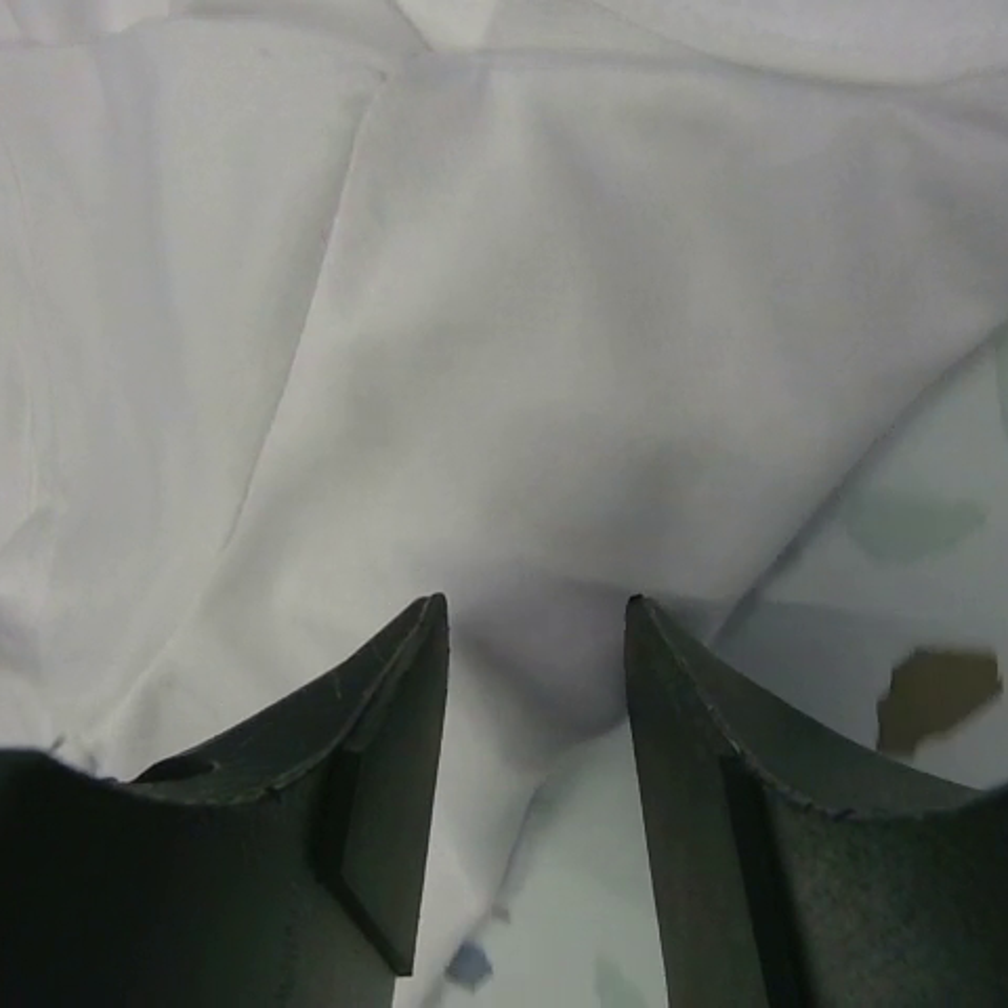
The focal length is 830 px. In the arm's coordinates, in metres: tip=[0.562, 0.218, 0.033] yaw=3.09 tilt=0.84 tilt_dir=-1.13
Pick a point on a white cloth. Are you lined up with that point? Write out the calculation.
White cloth: pixel (612, 295)
Going straight down, the gripper lands at: (552, 607)
Error right in the picture ~ 0.013 m
Error up in the picture ~ 0.056 m
Picture right, in the arm's axes = (cos(yaw), sin(yaw)) = (cos(3.09), sin(3.09)) = (-0.999, 0.052)
Picture up, in the arm's axes = (-sin(yaw), cos(yaw)) = (-0.052, -0.999)
Move = error right * picture right + error up * picture up = 0.013 * (-0.999, 0.052) + 0.056 * (-0.052, -0.999) = (-0.016, -0.055) m
New position = tip + move = (0.562, 0.218) + (-0.016, -0.055) = (0.546, 0.163) m
Distance to move = sqrt((-0.016)**2 + (-0.055)**2) = 0.057 m
Lined up (within 0.02 m)? 0.057 >= 0.02, so no
